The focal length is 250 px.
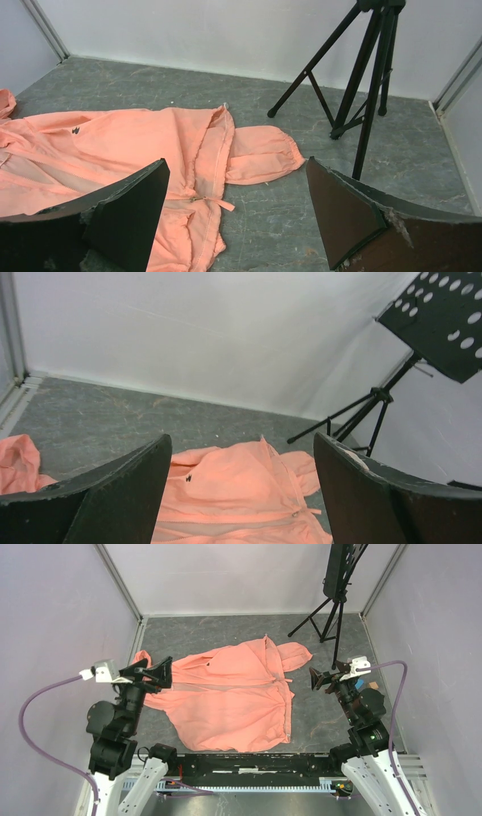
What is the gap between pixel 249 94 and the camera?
64.8 cm

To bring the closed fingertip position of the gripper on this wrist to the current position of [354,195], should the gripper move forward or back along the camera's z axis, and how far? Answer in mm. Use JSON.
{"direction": "back", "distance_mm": 59}

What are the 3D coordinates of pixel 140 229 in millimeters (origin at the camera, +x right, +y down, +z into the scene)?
(-44, 41, 108)

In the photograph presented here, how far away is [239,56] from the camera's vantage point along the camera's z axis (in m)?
0.69

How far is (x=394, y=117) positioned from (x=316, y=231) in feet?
1.16

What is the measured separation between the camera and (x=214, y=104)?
62.9cm

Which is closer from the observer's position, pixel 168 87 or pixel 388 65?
pixel 388 65

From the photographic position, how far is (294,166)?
0.47m

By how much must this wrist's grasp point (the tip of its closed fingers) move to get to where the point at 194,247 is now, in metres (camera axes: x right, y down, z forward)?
(-0.070, 0.157, 0.233)

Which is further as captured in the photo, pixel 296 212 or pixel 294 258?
pixel 296 212

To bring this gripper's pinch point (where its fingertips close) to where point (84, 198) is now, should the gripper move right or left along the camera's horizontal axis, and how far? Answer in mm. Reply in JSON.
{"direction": "left", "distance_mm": 54}

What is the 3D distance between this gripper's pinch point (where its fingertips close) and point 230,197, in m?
0.32

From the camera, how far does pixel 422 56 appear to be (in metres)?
0.56

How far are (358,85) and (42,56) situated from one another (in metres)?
0.97

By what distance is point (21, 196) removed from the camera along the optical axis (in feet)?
1.51

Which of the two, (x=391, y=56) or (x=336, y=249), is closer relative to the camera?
(x=336, y=249)

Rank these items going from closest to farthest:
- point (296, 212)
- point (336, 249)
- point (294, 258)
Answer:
1. point (336, 249)
2. point (294, 258)
3. point (296, 212)

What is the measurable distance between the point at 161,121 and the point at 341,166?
386 mm

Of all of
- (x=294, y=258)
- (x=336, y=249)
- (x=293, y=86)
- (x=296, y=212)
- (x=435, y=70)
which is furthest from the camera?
(x=435, y=70)

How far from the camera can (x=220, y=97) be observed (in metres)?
0.65

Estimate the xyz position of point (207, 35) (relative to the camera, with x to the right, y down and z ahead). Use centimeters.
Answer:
(-9.0, -28.0, 67.5)

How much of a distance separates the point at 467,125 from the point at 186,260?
0.60 metres

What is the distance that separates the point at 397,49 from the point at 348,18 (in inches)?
11.58

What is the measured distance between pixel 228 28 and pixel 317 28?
227mm

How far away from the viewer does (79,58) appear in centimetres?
82.0

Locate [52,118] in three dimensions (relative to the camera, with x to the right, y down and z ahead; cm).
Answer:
(-42.5, -4.1, 55.2)

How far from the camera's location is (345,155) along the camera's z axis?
1.648ft
